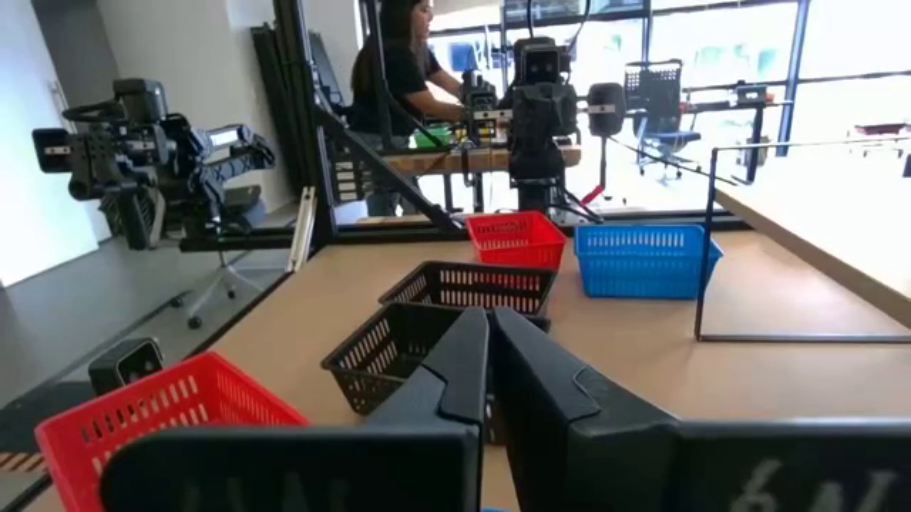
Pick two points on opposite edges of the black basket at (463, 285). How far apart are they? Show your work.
Real size ≈ 16.0 cm
Opposite edges: (402, 280), (548, 293)
Size in pixels = √((548 - 402)² + (293 - 280)²) = 147 px
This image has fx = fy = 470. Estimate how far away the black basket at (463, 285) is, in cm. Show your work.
Distance from the camera = focal length · real size / size in pixels = 470 · 16.0 / 147 = 51.2 cm
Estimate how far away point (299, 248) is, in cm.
78.1
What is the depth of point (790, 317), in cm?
47.5
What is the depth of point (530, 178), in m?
0.72
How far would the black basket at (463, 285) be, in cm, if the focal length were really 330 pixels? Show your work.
Distance from the camera = focal length · real size / size in pixels = 330 · 16.0 / 147 = 35.9 cm
